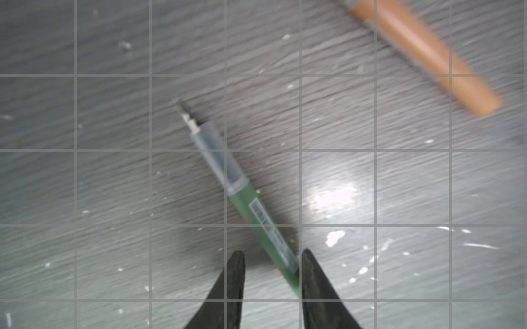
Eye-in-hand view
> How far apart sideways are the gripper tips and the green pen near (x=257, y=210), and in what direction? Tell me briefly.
Looks like 0.6 cm left.
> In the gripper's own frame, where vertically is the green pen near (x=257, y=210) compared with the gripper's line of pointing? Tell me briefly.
Roughly 2.6 cm up.
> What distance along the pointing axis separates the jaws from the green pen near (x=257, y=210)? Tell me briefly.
I'd say 0.7 cm.
